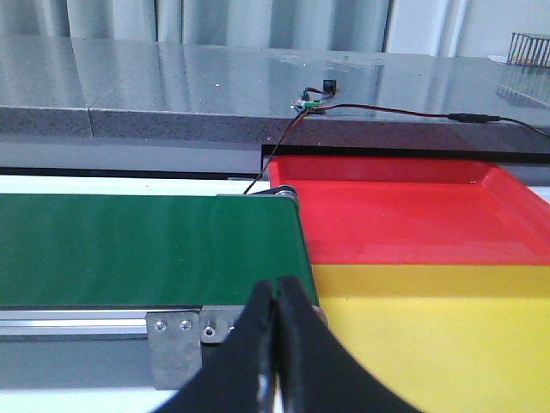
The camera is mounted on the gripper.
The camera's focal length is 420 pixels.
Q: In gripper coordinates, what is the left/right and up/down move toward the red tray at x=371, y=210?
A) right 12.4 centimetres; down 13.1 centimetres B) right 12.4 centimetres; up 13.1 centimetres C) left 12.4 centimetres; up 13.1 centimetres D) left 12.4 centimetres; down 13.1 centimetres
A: A
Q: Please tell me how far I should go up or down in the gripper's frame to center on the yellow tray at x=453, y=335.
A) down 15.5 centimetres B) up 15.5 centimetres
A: A
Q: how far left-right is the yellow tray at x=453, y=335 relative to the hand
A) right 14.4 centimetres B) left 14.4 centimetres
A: A
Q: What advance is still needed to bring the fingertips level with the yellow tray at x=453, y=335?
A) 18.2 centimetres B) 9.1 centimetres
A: A
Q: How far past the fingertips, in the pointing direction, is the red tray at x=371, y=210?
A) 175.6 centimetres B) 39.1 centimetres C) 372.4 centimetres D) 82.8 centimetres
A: B
